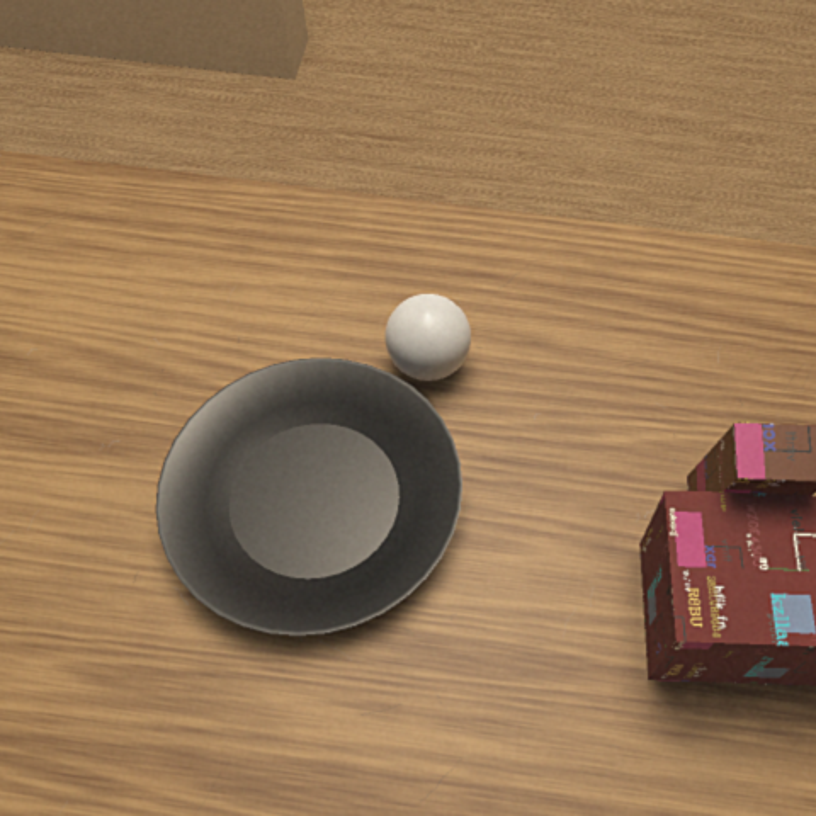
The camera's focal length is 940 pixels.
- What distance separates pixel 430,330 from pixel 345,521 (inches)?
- 5.8 inches
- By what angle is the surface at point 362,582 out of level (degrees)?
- 25 deg
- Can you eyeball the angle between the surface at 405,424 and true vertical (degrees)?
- 60 deg
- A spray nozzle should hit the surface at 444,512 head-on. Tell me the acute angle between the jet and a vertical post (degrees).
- 29 deg
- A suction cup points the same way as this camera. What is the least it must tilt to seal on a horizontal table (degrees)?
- 30 deg
